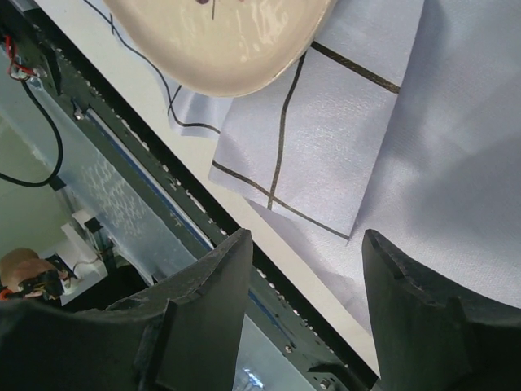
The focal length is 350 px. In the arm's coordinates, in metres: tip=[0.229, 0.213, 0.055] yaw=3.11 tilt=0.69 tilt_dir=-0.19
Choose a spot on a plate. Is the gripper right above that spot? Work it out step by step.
Plate: pixel (223, 44)
Where the gripper would land: (347, 197)
Error right in the picture ≈ -0.080 m
Error up in the picture ≈ 0.051 m
Picture right, in the arm's axes = (cos(yaw), sin(yaw)) = (cos(3.11), sin(3.11)) = (-1.000, 0.032)
Picture up, in the arm's axes = (-sin(yaw), cos(yaw)) = (-0.032, -1.000)
Move = error right × picture right + error up × picture up = -0.080 × (-1.000, 0.032) + 0.051 × (-0.032, -1.000) = (0.078, -0.054) m
New position = tip + move = (0.229, 0.213) + (0.078, -0.054) = (0.307, 0.159) m
Distance to move = √(0.078² + (-0.054)²) = 0.095 m
Lined up (within 0.02 m)? 0.095 ≥ 0.02, so no
